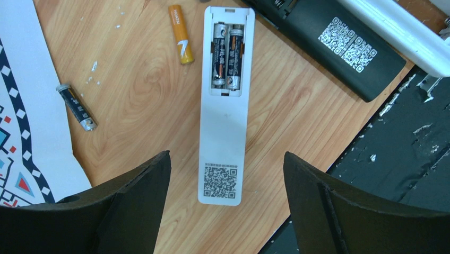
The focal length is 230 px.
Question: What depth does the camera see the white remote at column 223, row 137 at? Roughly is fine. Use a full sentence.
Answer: The range from the camera to the white remote is 7 inches.

